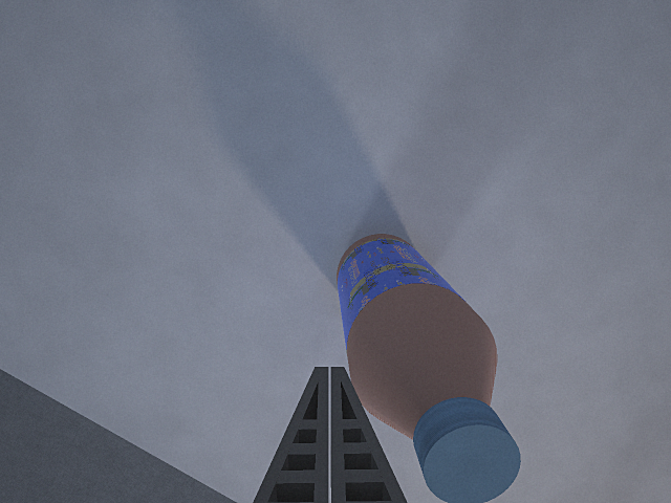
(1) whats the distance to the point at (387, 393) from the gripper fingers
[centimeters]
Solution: Roughly 2.9cm.
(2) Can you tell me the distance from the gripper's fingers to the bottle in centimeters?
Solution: 3.6cm away.
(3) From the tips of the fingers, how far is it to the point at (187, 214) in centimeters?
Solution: The gap is 19.0cm.
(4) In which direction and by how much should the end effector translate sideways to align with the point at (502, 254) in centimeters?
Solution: Probably 13.2cm to the right.
